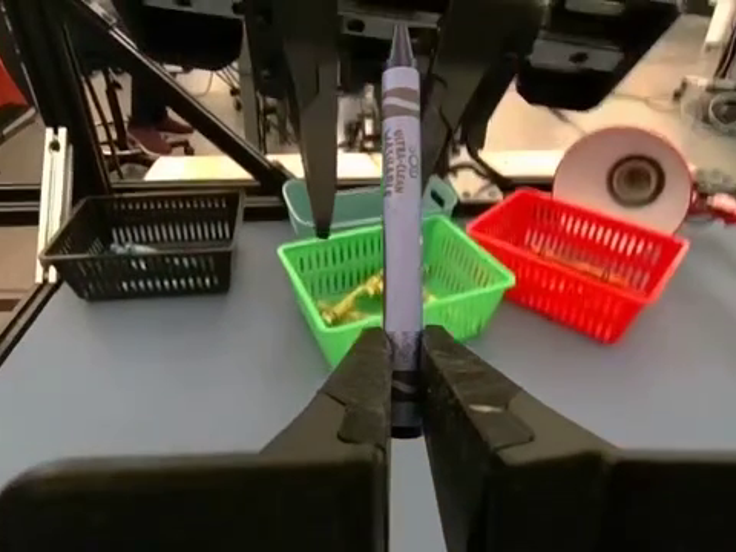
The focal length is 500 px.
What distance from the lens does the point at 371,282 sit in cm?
42.3

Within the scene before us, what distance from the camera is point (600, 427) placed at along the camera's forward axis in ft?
1.090

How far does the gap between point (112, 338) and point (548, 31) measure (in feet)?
1.205

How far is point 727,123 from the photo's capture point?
127.87 inches

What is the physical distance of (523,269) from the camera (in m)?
0.407

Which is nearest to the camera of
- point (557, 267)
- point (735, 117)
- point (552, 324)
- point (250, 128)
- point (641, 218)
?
point (557, 267)

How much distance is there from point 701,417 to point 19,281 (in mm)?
2005

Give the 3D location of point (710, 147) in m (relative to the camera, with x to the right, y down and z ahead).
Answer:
(2.048, -0.766, 3.015)

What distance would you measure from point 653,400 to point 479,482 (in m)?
0.345

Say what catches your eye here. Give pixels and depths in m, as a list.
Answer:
- grey crayon [396, 230]: 0.108 m

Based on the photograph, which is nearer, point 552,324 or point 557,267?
point 557,267

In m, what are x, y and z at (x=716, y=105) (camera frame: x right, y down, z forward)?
(2.303, -1.130, 3.329)

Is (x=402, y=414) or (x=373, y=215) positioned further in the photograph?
(x=373, y=215)

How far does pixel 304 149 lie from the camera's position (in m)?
0.150

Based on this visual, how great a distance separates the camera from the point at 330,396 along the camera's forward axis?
74 millimetres

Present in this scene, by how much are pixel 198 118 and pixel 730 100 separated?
3.897 meters

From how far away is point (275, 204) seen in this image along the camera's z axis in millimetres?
546

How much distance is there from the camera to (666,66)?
3.862 metres
